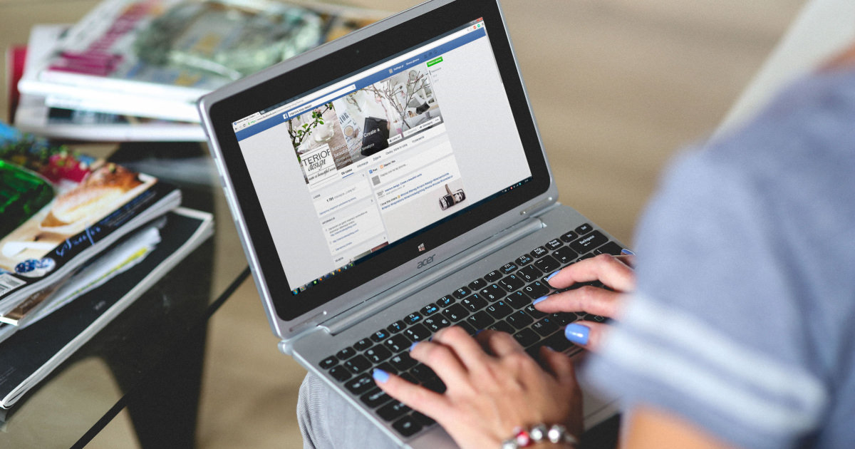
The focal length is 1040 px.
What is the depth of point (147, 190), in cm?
86.2
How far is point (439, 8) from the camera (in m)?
0.776
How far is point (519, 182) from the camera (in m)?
0.831
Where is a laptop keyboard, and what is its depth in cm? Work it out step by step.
Pixel: (470, 316)
Endpoints: (347, 390), (616, 244)
Size in the image = sqrt((616 - 347)^2 + (390 - 244)^2) = 306 px
Actual size ≈ 22.6 cm
Distance from the camera = focal length * actual size / size in the image = 1040 * 22.6 / 306 = 76.8 cm
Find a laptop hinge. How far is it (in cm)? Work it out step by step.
Pixel: (432, 276)
Endpoints: (325, 329), (539, 219)
Size in the image = sqrt((539 - 325)^2 + (329 - 219)^2) = 241 px
Actual size ≈ 18.6 cm
Distance from the camera = focal length * actual size / size in the image = 1040 * 18.6 / 241 = 80.3 cm
